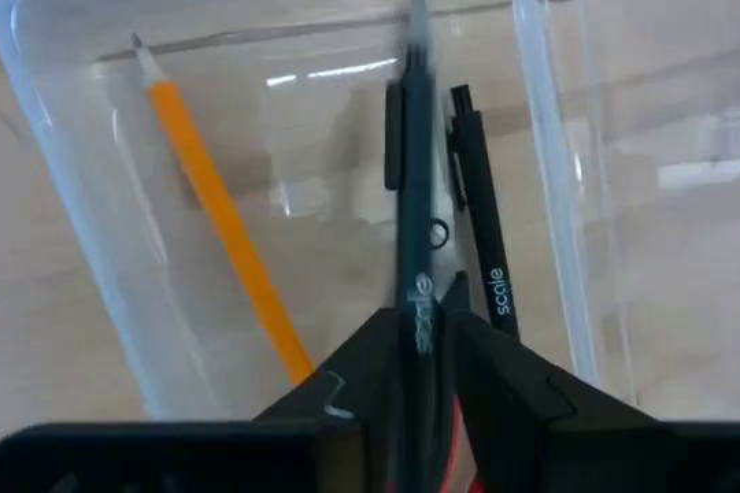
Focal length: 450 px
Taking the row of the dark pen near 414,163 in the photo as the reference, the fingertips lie below it.
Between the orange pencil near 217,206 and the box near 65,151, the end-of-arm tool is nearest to the orange pencil.
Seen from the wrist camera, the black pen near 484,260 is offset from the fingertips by 0.024m right.
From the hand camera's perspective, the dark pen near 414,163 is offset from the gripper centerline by 0.034m up.
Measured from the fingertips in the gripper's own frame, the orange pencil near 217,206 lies 0.063m left, 0.021m up and 0.038m forward.
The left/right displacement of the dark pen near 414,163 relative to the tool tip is 0.001m left.
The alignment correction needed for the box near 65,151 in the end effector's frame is 0.101m left and 0.039m up.
